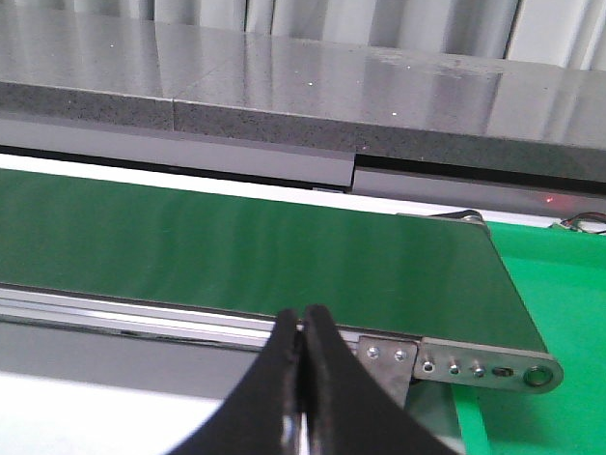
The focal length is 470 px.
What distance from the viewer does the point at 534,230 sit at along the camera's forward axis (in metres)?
0.489

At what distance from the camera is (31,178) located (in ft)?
1.328

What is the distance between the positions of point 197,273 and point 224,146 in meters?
0.304

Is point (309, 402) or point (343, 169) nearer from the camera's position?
point (309, 402)

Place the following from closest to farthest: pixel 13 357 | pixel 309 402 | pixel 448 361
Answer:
pixel 309 402 < pixel 448 361 < pixel 13 357

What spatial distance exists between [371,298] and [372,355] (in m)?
0.038

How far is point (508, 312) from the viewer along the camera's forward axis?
30.3 centimetres

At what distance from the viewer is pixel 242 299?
29.0cm

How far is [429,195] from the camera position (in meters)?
0.601

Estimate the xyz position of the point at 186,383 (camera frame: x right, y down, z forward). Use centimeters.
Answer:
(-7.8, 10.4, 32.3)

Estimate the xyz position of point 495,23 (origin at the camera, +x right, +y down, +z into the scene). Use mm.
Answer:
(431, -457, 1067)

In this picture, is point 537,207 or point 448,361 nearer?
point 448,361

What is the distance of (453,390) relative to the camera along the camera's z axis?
29.7 cm

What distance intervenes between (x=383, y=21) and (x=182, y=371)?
0.939 meters

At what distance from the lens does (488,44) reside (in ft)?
3.571

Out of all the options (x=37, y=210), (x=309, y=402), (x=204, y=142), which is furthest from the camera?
(x=204, y=142)

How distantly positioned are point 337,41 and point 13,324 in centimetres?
92.6

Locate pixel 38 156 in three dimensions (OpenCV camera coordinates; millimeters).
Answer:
(-338, -91, 607)

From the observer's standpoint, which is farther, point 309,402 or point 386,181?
point 386,181

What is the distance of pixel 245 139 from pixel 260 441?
521 mm

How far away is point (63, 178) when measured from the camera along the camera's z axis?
0.410 meters

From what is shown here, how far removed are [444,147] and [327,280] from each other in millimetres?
303

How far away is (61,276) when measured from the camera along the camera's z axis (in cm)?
29.4
